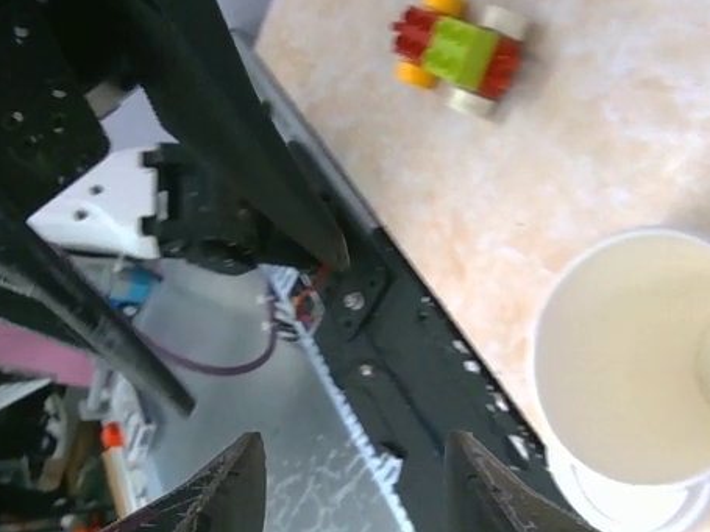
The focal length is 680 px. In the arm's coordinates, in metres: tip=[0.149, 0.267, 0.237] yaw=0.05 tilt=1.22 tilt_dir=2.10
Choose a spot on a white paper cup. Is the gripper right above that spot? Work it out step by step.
White paper cup: at (692, 362)
Going straight down, the gripper lands at: (696, 438)
Error right in the picture ~ -0.031 m
Error up in the picture ~ 0.035 m
Picture right, in the arm's axes = (cos(yaw), sin(yaw)) = (cos(0.05), sin(0.05)) = (0.999, 0.050)
Picture up, in the arm's axes = (-sin(yaw), cos(yaw)) = (-0.050, 0.999)
Move = error right * picture right + error up * picture up = -0.031 * (0.999, 0.050) + 0.035 * (-0.050, 0.999) = (-0.033, 0.033) m
New position = tip + move = (0.149, 0.267) + (-0.033, 0.033) = (0.116, 0.300) m
Length of the move = sqrt((-0.033)**2 + 0.033**2) = 0.047 m
Lined up (within 0.02 m)? 0.047 >= 0.02, so no
